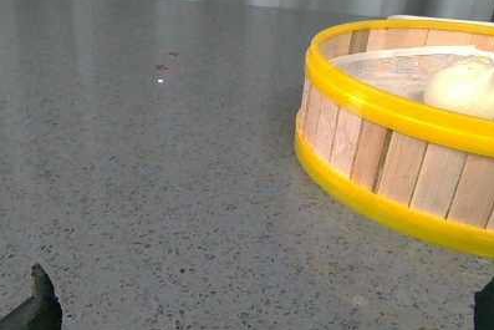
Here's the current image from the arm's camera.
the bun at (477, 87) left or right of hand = right
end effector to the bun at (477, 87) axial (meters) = 0.211
